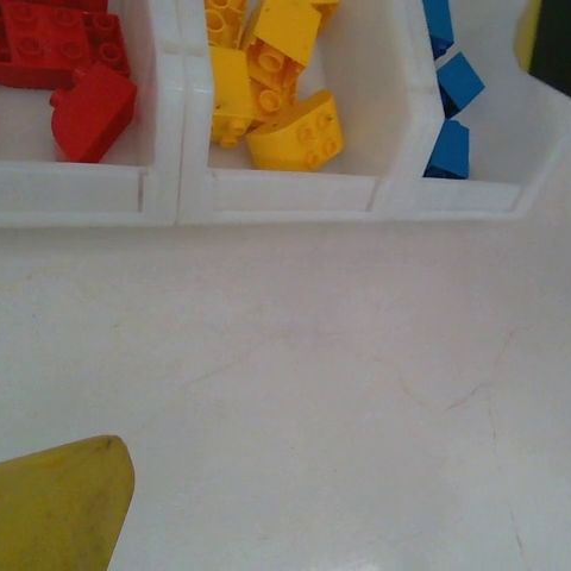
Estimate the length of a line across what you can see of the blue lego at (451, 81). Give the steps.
Actual size: about 3.1 cm
Endpoints: (441, 67), (468, 104)
Size in pixels = sqrt((468 - 441)^2 + (104 - 67)^2) = 46 px
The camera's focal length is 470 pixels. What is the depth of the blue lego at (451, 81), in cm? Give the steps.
Distance from the camera = focal length * actual size / size in pixels = 470 * 3.1 / 46 = 31.7 cm
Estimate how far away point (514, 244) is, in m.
0.376
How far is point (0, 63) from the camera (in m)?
0.203
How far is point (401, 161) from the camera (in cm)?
25.4
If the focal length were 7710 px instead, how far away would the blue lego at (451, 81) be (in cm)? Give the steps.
Distance from the camera = focal length * actual size / size in pixels = 7710 * 3.1 / 46 = 519.6 cm
